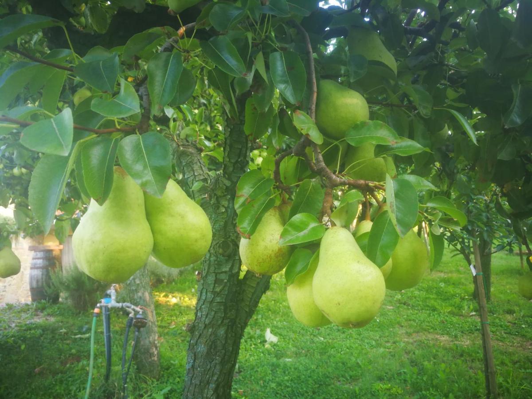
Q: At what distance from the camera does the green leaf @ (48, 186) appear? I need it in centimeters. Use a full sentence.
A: The estimated depth of the green leaf @ (48, 186) from the camera is 53.7 cm.
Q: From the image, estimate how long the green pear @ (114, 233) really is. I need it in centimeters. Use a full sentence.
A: End to end, the green pear @ (114, 233) spans about 11.2 cm.
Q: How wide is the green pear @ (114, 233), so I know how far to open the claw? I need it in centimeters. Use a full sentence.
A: Side to side, the width of the green pear @ (114, 233) is about 7.9 cm.
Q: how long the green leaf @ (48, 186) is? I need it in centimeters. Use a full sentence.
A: At its longest, the green leaf @ (48, 186) measures roughly 9.1 cm.
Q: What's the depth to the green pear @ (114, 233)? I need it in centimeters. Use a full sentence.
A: The depth at the green pear @ (114, 233) is 56.9 cm.
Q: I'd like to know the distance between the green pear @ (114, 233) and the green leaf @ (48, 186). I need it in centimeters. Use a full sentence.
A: Measured point to point, the green pear @ (114, 233) and the green leaf @ (48, 186) are 7.9 cm apart.
